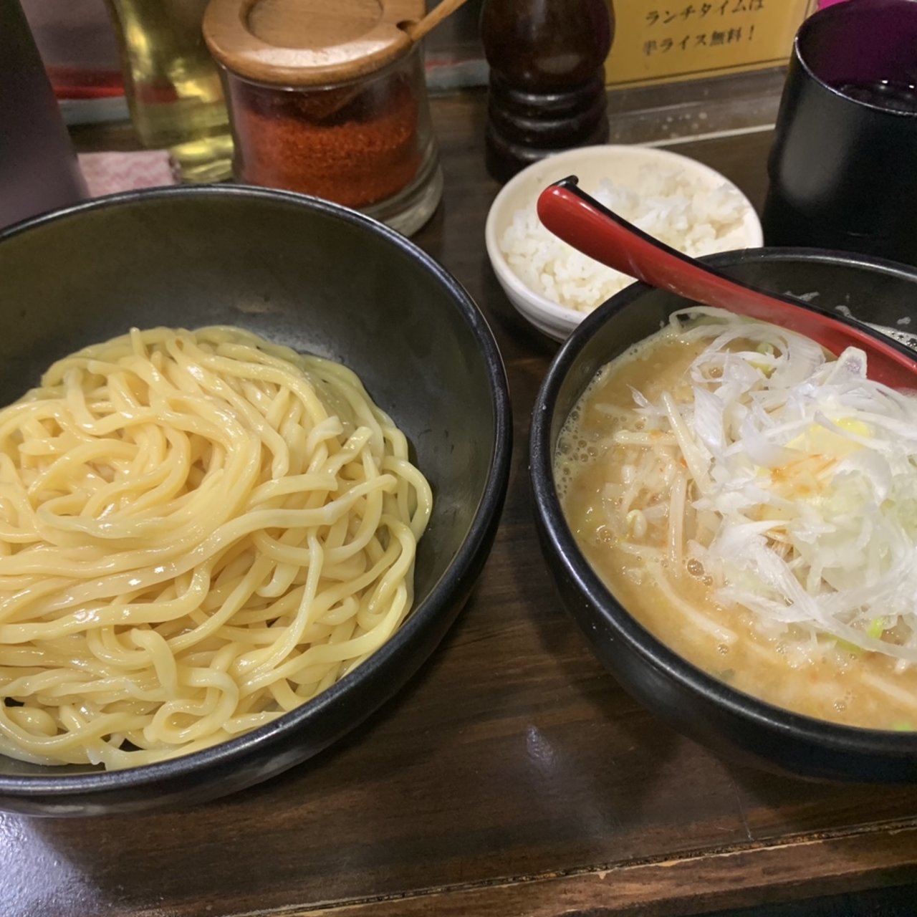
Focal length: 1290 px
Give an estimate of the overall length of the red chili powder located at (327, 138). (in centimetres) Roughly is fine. about 7 centimeters
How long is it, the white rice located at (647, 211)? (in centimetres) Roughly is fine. about 10 centimeters
